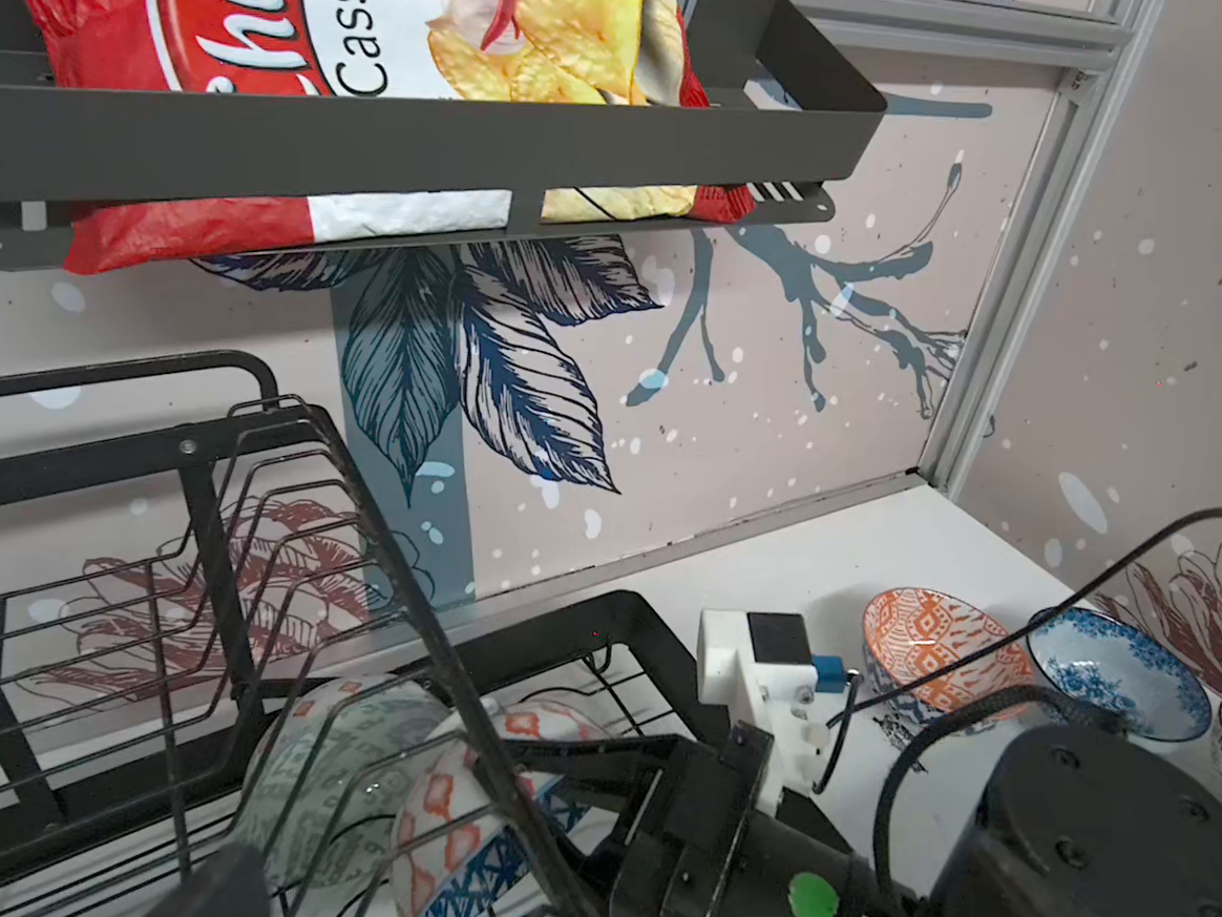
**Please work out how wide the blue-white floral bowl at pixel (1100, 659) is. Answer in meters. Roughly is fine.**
0.06 meters

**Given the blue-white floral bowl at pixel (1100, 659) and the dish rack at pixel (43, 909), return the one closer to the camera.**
the dish rack

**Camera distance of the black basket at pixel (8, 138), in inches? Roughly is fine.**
8 inches

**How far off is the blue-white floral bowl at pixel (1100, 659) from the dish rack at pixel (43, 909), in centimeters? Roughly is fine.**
70 centimeters

